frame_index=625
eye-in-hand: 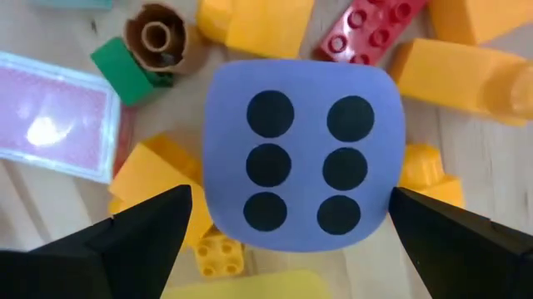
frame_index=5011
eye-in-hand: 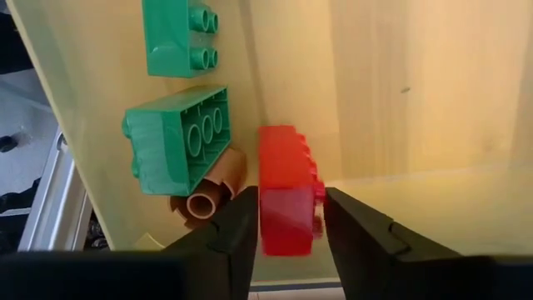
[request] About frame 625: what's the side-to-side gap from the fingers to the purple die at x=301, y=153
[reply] right 0.1 inches
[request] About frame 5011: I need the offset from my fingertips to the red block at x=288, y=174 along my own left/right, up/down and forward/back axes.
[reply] left 0.1 inches, up 0.6 inches, back 0.3 inches
